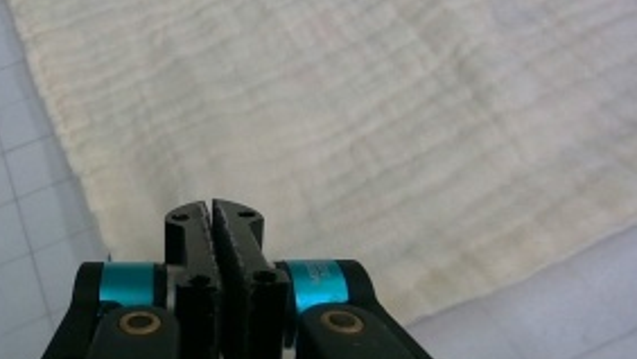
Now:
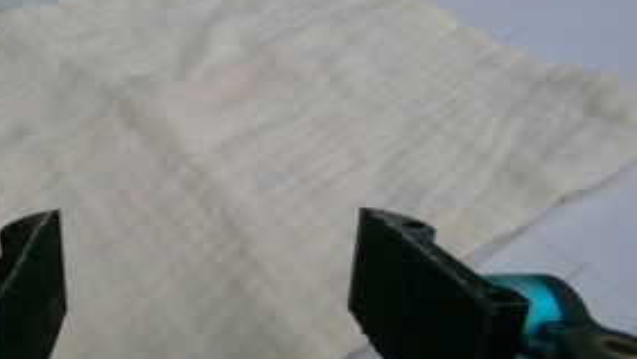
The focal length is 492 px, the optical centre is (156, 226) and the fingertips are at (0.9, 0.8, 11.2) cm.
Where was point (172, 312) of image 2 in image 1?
[382, 149]
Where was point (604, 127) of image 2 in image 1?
out of view
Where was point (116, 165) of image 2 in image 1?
out of view
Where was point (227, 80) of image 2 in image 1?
out of view
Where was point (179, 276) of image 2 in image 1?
[393, 113]
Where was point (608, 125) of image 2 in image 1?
out of view
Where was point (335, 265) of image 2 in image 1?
[606, 124]
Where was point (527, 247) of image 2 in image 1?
out of view
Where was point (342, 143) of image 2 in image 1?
out of view
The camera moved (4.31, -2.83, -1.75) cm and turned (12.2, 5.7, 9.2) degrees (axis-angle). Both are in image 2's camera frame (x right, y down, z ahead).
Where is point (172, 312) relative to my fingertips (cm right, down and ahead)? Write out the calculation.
Match in image 1: (382, 149)
Lens distortion: small
Without the rotation = (382, 149) rotated by (-12.2, -5.7, -9.2) degrees = (316, 226)
Disparity in x = 316 − 172 = 144 px
Pixels from centre = 316 − 156 = 160 px
Depth = (focal length × move right − pixels from centre × move ahead) ÷ disparity = (492 × 4.31 − 160 × (-1.75)) ÷ 144 = (2120.52 − (-280)) ÷ 144 = 2400.52 ÷ 144 = 16.7 cm
Right of the camera = (x − centre x) × depth ÷ focal length = (172 − 156) × 16.7 ÷ 492 = 0.5 cm
Down from the camera = (y − centre y) × depth ÷ focal length = (312 − 226) × 16.7 ÷ 492 = 2.9 cm
From the fingertips = (right, down, depth) − fingertips = (0.5, 2.9, 16.7) − (0.9, 0.8, 11.2) = (-0.4, 2.1, 5.5) cm
Would closing now pinch that exact spot? no
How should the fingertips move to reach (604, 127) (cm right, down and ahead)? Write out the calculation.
Match in image 1: out of view, so can't triangulate
Depth ≈ 18.7 cm
Right of the camera ≈ 17.2 cm
Down from the camera ≈ -3.8 cm
From the fingertips = (right, down, depth) − fingertips = (17.2, -3.8, 18.7) − (0.9, 0.8, 11.2) = (16.3, -4.6, 7.5) cm
Would closing now pinch that exact spot? no
